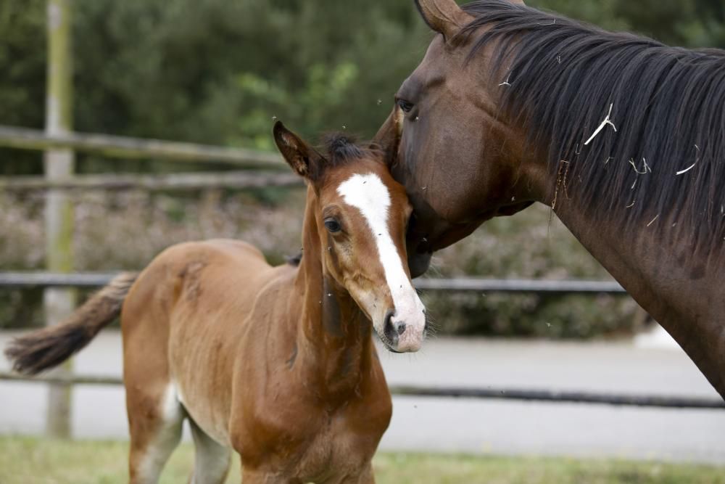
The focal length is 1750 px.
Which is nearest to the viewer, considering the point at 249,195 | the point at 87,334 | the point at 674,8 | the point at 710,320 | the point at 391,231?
the point at 710,320

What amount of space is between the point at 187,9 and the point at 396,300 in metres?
27.3

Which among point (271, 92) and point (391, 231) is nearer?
point (391, 231)

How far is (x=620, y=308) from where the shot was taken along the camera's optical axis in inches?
811

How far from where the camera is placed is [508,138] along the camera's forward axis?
4832 mm

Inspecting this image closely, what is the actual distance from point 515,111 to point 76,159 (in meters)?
28.1

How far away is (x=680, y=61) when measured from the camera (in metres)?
4.43

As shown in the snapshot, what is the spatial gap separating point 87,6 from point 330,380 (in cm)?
2724

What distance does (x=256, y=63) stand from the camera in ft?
108

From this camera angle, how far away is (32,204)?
2509 cm

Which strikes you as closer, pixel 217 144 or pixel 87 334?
pixel 87 334

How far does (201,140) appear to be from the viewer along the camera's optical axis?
3069cm

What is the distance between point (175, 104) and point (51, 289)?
1929 cm

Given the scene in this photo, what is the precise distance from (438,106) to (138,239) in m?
17.0

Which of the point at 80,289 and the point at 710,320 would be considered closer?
the point at 710,320

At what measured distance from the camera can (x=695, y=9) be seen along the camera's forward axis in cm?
3609

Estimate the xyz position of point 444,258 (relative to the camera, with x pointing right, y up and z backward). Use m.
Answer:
(0.94, -0.19, -19.86)

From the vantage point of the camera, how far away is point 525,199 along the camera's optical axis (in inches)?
201

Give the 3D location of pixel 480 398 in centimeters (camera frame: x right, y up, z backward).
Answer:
(69, -91, -1016)

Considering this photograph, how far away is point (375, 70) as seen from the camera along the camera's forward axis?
97.6ft

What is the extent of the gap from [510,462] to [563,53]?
647 cm

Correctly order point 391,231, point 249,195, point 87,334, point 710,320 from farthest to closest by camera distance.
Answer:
point 249,195
point 87,334
point 391,231
point 710,320

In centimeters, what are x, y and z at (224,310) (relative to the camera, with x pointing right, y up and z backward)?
(-55, -28, -700)
